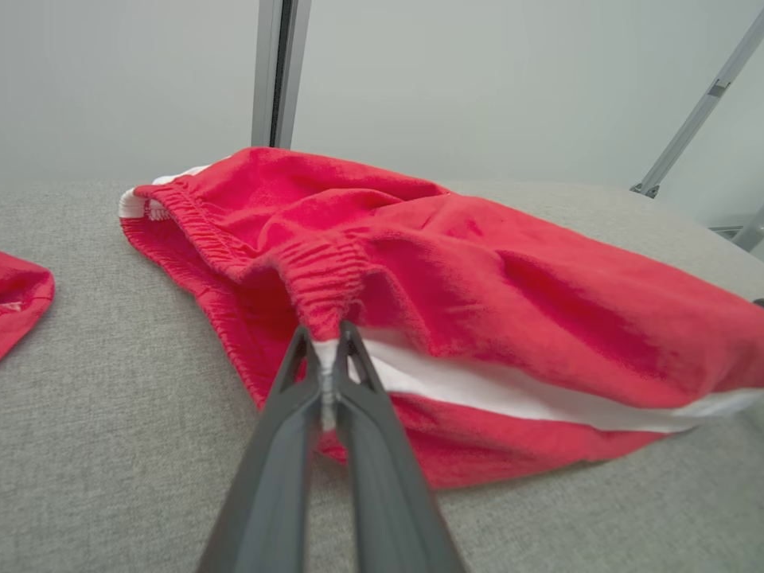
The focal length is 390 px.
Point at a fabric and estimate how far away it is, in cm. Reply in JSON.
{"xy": [431, 287], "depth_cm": 13.4}
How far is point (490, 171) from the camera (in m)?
0.817
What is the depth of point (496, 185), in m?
0.427
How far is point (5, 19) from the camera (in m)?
0.409
